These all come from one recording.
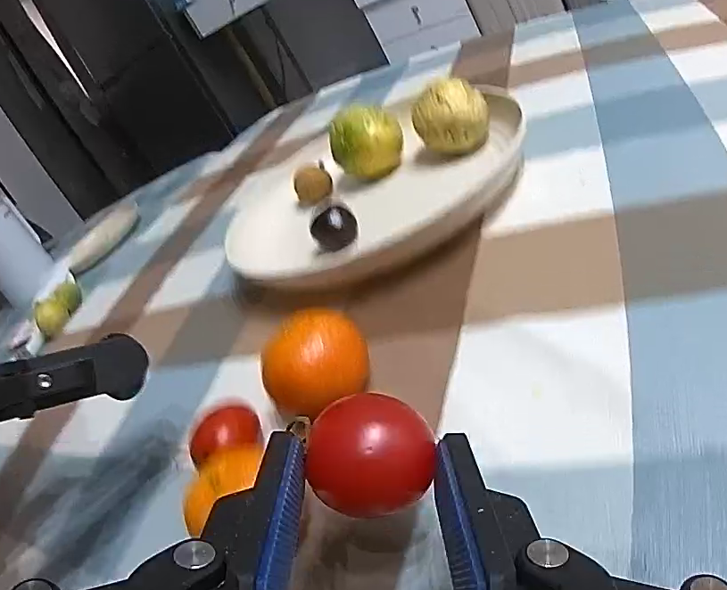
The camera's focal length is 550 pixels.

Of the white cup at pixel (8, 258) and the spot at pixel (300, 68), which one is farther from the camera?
the spot at pixel (300, 68)

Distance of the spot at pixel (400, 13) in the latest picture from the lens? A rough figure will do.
177cm

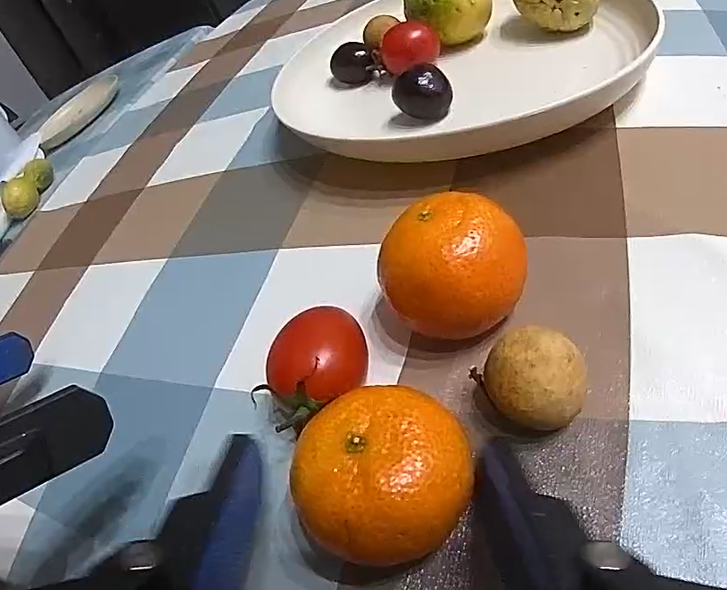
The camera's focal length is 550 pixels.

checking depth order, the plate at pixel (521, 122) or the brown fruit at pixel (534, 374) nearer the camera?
the brown fruit

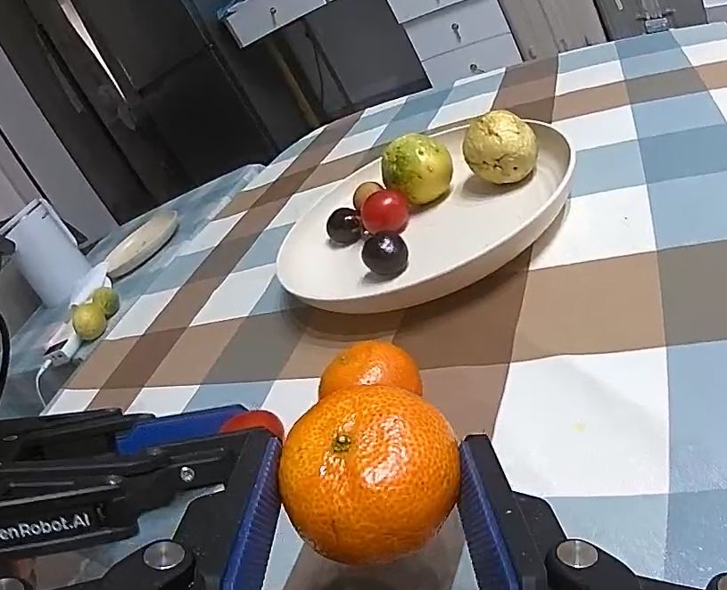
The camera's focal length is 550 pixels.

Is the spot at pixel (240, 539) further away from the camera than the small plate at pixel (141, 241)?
no

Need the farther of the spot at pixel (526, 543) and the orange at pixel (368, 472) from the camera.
the orange at pixel (368, 472)

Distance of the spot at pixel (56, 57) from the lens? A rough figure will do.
252cm

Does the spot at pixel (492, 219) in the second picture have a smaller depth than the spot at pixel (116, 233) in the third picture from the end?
yes

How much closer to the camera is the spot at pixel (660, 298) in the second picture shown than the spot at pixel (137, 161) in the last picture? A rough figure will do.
271cm

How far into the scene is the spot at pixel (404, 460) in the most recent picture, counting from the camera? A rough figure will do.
11cm

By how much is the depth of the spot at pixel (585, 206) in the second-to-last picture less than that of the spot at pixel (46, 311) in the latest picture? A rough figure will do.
98cm

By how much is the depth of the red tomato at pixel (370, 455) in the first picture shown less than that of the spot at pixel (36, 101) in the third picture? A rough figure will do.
268cm

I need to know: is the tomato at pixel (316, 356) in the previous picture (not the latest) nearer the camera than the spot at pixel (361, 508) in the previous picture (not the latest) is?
no

